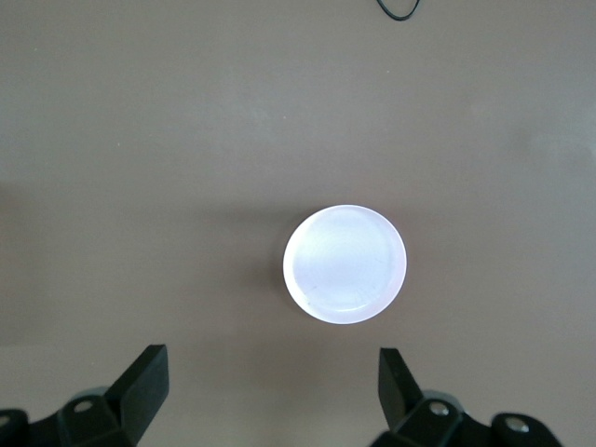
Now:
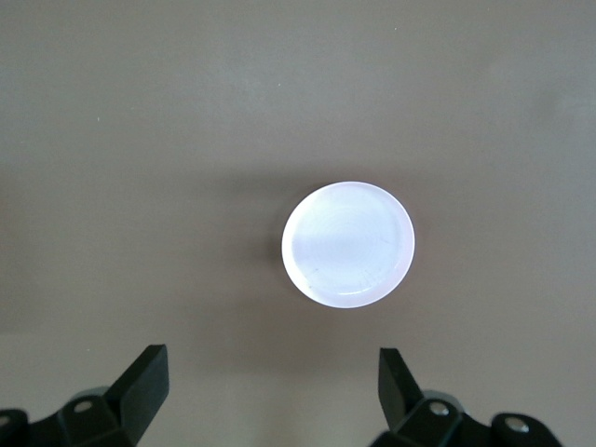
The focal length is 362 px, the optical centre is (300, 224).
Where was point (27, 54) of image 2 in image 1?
[60, 86]
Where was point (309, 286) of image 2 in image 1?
[308, 302]
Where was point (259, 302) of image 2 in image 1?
[260, 317]
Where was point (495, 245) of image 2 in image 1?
[481, 266]
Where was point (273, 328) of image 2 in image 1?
[273, 343]
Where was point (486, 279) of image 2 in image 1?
[473, 298]
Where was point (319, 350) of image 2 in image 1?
[317, 366]
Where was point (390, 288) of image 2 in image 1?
[384, 305]
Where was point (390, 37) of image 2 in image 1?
[383, 78]
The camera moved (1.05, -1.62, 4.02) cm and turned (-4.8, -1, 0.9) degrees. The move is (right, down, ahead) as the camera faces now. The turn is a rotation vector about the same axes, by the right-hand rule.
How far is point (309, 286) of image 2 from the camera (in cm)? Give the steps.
In image 1: (308, 302)
Lens distortion: small
With the camera's turn undone = (308, 302) rotated by (4.8, 1, -0.9) degrees = (315, 271)
Shift in y = 271 - 286 = -15 px
Pixels from centre = 271 - 224 = 47 px
Depth = (focal length * move down - pixels from centre * move ahead) / shift = (362 * (-1.62) - 47 * 4.02) / (-15) = (-586.44 - 188.94) / (-15) = -775.38 / (-15) = 51.7 cm
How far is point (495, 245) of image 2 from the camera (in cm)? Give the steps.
In image 1: (481, 266)
Lens distortion: small
With the camera's turn undone = (481, 266) rotated by (4.8, 1, -0.9) degrees = (488, 233)
Shift in y = 233 - 245 = -12 px
Pixels from centre = 233 - 224 = 9 px
Depth = (focal length * move down - pixels from centre * move ahead) / shift = (362 * (-1.62) - 9 * 4.02) / (-12) = (-586.44 - 36.18) / (-12) = -622.62 / (-12) = 51.9 cm
